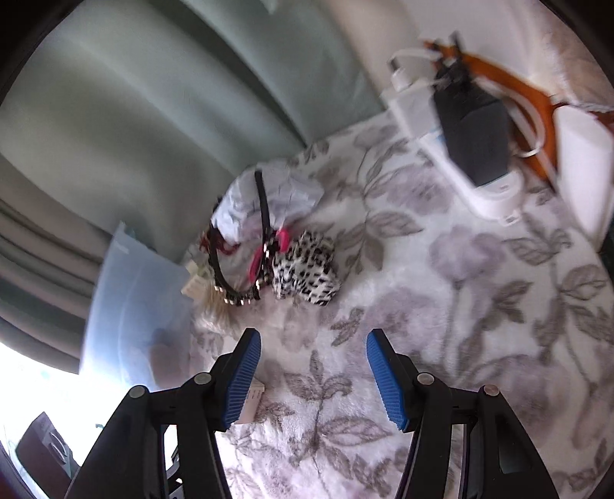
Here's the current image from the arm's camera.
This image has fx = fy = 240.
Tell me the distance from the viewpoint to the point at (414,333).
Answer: 0.14m.
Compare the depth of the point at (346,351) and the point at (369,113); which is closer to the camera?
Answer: The point at (346,351).
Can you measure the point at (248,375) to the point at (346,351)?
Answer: 0.09m.
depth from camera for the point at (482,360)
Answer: 0.11m.
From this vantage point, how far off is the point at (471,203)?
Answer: 0.15m.
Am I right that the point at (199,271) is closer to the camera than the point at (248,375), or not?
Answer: Nope.
